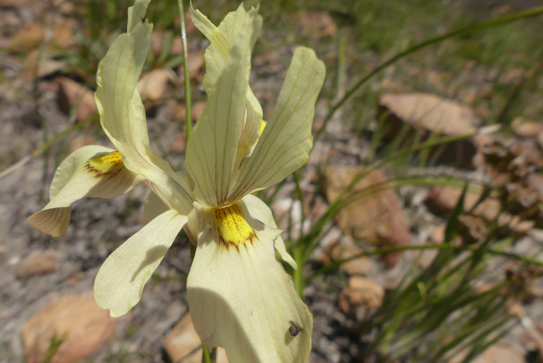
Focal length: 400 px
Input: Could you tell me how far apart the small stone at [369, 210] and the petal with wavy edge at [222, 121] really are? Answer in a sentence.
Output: The small stone at [369, 210] and the petal with wavy edge at [222, 121] are 16.1 centimeters apart.
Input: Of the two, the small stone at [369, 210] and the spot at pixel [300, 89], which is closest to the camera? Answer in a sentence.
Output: Measured from the camera, the closer of the small stone at [369, 210] and the spot at pixel [300, 89] is the spot at pixel [300, 89].
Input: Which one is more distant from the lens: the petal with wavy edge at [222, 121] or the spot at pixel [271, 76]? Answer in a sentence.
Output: Comparing the petal with wavy edge at [222, 121] with the spot at pixel [271, 76], the object at greater depth is the spot at pixel [271, 76].
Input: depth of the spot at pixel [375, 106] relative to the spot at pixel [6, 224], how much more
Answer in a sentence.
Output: The spot at pixel [375, 106] is farther from the camera than the spot at pixel [6, 224] by 11.8 centimeters.
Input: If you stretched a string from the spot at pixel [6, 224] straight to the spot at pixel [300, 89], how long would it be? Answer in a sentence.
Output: Measured in 3D, the distance from the spot at pixel [6, 224] to the spot at pixel [300, 89] is 17.7 centimeters.
